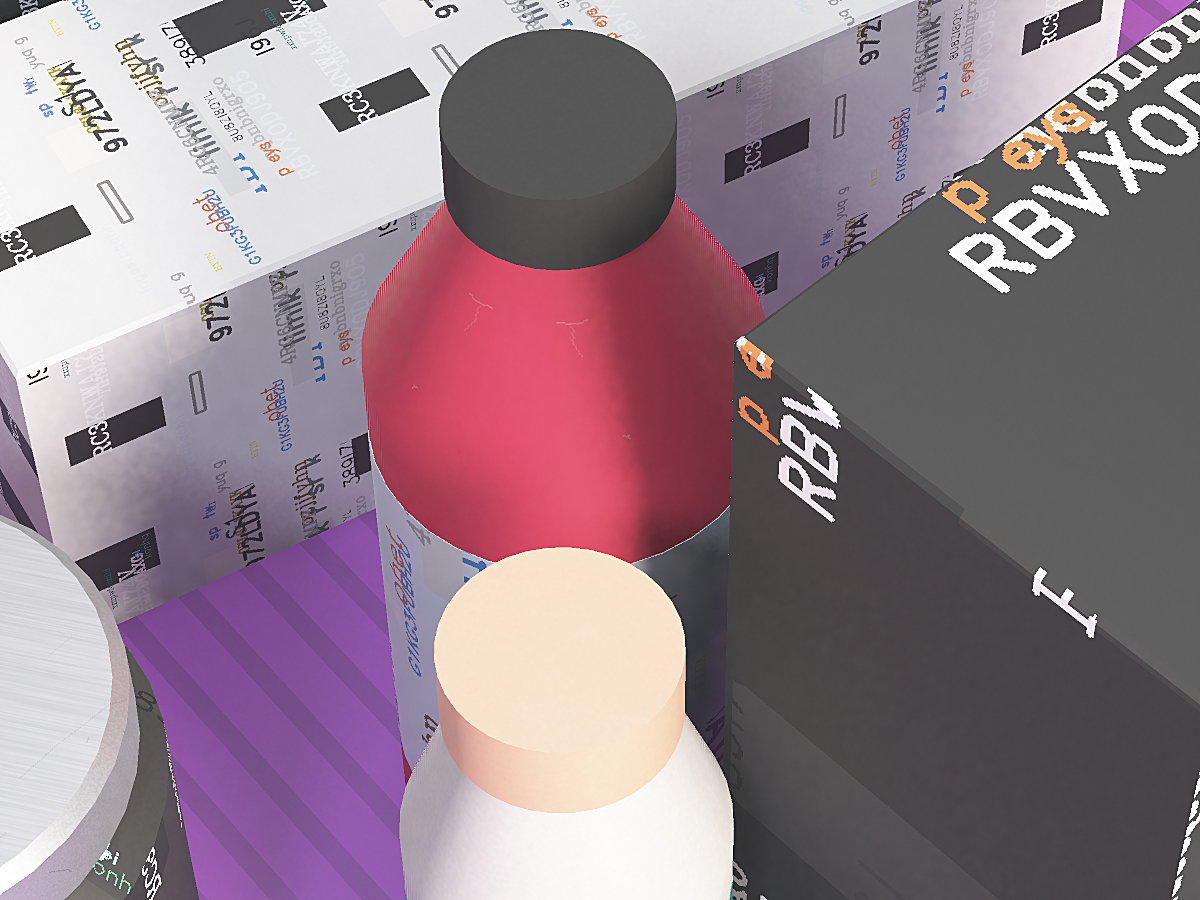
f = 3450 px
3D dist the spot at <429, 206> to the spot at <722, 136> (centimetres) = 5
farther item, the spot at <733, 461> vs the spot at <401, 584> = spot at <401, 584>
the spot at <951, 381> camera depth (centimetres) = 39
viewer distance to the spot at <893, 486> (centimetres) = 38
the spot at <323, 466> distance to camera (centimetres) = 56
true distance the spot at <733, 461> to the spot at <401, 584> (centimetres) = 9
the spot at <722, 136> distance from lens (centimetres) = 56
